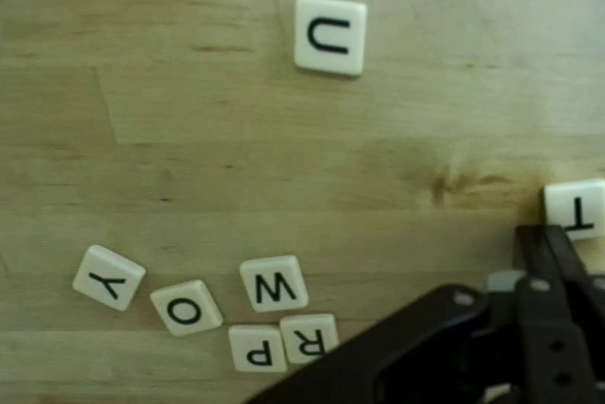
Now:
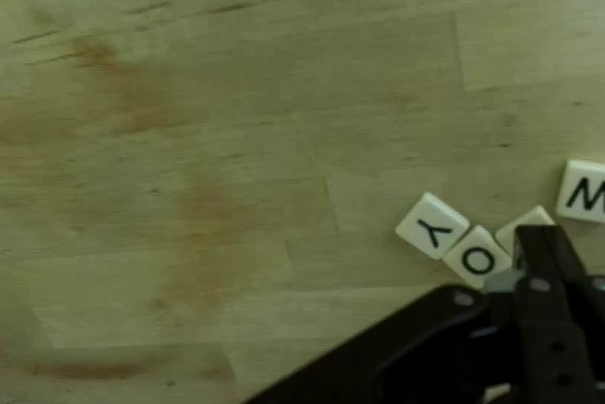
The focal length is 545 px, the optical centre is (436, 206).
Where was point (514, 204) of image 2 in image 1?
[184, 257]
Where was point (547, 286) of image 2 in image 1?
on the gripper
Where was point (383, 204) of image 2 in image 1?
[51, 248]
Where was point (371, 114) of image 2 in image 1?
[25, 157]
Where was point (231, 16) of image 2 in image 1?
out of view
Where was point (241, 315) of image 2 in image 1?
out of view
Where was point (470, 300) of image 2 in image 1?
on the gripper
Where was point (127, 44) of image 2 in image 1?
out of view
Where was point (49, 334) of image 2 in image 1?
out of view
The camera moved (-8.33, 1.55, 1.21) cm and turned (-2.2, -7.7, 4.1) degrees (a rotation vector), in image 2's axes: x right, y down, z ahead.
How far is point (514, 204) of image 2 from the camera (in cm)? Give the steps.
Same point in image 1: (184, 257)
Lens distortion: small
With the camera's turn undone = (184, 257) rotated by (2.2, 7.7, -4.1) degrees = (272, 248)
Shift in x = 272 - 514 = -242 px
Pixels from centre = 272 - 436 = -164 px
Depth = (focal length * move right - pixels from centre * move ahead) / shift = (545 * (-8.33) - (-164) * 1.21) / (-242) = (-4539.85 - (-198.44)) / (-242) = -4341.41 / (-242) = 17.9 cm
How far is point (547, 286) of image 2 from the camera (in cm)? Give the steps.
Same point in image 1: it moves with the camera, so can't triangulate
Estimated depth ~ 12.7 cm
